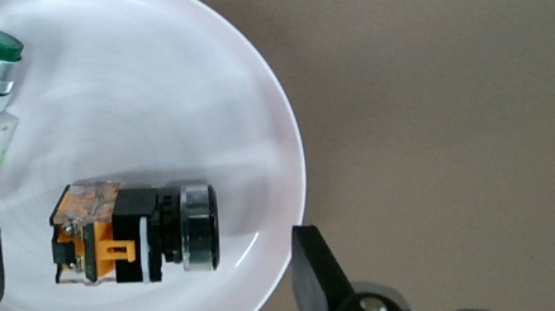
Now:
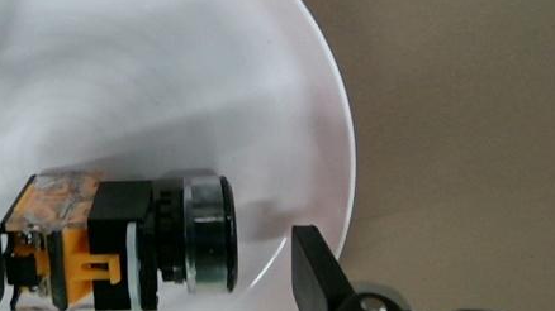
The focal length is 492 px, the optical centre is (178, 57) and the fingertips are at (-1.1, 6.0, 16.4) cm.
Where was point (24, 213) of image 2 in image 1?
[65, 211]
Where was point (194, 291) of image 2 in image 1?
[188, 268]
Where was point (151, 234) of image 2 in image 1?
[157, 225]
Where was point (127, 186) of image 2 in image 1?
[139, 192]
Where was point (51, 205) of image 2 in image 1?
[84, 206]
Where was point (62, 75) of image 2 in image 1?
[90, 110]
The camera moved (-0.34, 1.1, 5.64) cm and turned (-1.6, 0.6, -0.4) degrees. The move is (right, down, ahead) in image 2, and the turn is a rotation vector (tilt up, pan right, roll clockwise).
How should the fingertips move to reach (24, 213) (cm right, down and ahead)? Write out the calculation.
Same point in image 1: (65, 211)
Lens distortion: small
Corrected for the turn = (65, 211) rotated by (1.6, -0.6, 0.4) degrees = (60, 196)
Parallax in x = 60 - 24 = 36 px
Pixels from centre = 60 - 178 = -118 px
Depth = (focal length * move right - pixels from centre * move ahead) / parallax = (492 * (-0.34) - (-118) * 5.64) / 36 = (-167.28 - (-665.52)) / 36 = 498.24 / 36 = 13.8 cm
Right of the camera = (x - centre x) * depth / focal length = (24 - 178) * 13.8 / 492 = -4.3 cm
Down from the camera = (y - centre y) * depth / focal length = (213 - 57) * 13.8 / 492 = 4.4 cm
From the fingertips = (right, down, depth) - fingertips = (-4.3, 4.4, 13.8) - (-1.1, 6.0, 16.4) = (-3.2, -1.6, -2.6) cm
Would closing now pinch that exact spot? no
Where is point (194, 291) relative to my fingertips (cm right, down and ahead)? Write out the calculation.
Same point in image 1: (188, 268)
Lens distortion: small
Corrected for the turn = (188, 268) rotated by (1.6, -0.6, 0.4) degrees = (181, 252)
Parallax in y = 252 - 291 = -39 px
Pixels from centre = 252 - 57 = 195 px
Depth = (focal length * move down - pixels from centre * move ahead) / parallax = (492 * 1.1 - 195 * 5.64) / (-39) = (541.2 - 1099.8) / (-39) = -558.6 / (-39) = 14.3 cm
Right of the camera = (x - centre x) * depth / focal length = (194 - 178) * 14.3 / 492 = 0.5 cm
Down from the camera = (y - centre y) * depth / focal length = (291 - 57) * 14.3 / 492 = 6.8 cm
From the fingertips = (right, down, depth) - fingertips = (0.5, 6.8, 14.3) - (-1.1, 6.0, 16.4) = (1.6, 0.8, -2.1) cm
Would closing now pinch that exact spot? yes
